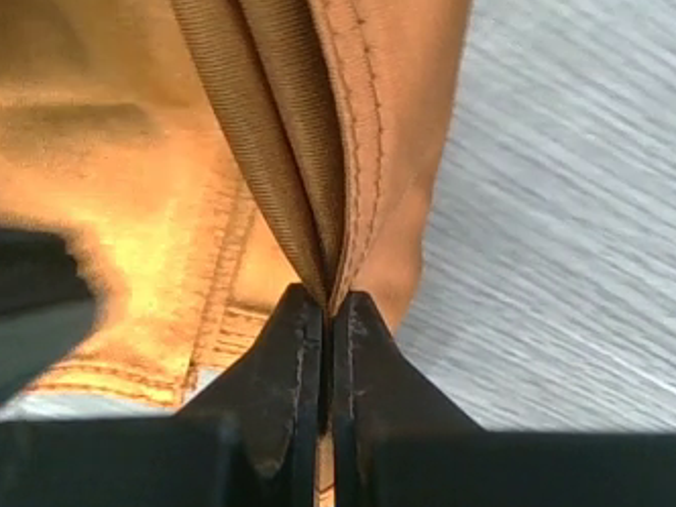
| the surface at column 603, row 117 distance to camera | 0.16 m. |
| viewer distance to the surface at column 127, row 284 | 0.17 m. |
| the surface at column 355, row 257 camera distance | 0.13 m. |
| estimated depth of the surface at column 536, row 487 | 0.03 m. |
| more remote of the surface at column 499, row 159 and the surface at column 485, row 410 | The surface at column 485, row 410. |
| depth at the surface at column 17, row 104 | 0.15 m. |
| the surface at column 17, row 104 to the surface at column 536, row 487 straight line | 0.14 m. |
